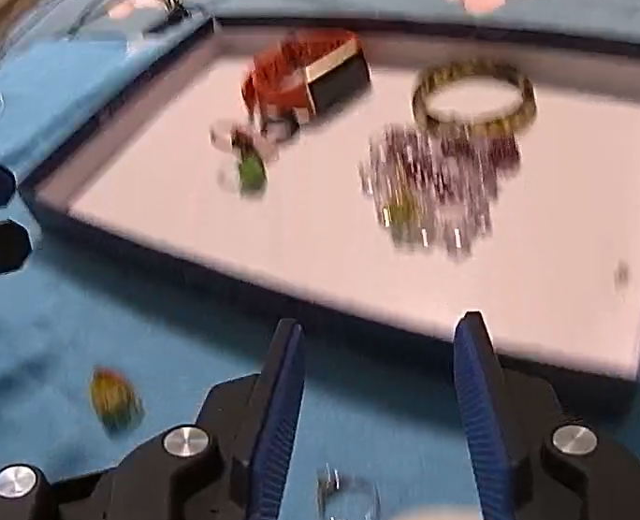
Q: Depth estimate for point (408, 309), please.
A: 207 millimetres.
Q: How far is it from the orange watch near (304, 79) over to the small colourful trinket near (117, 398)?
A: 181 millimetres.
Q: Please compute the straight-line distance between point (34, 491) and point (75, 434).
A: 151 millimetres.
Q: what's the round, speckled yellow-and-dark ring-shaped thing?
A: Looks like a bangle bracelet
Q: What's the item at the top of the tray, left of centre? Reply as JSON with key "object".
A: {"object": "orange wristband or watch"}
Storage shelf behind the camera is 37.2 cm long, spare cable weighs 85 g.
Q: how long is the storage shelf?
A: 37.2 cm
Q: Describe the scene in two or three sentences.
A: A gripper with two blue-padded black fingers is over a blue cloth, facing a shallow tray with a white base and dark outer sides. Jewellery and small accessories are spread out in the tray. A few small items also lie on the cloth outside it.
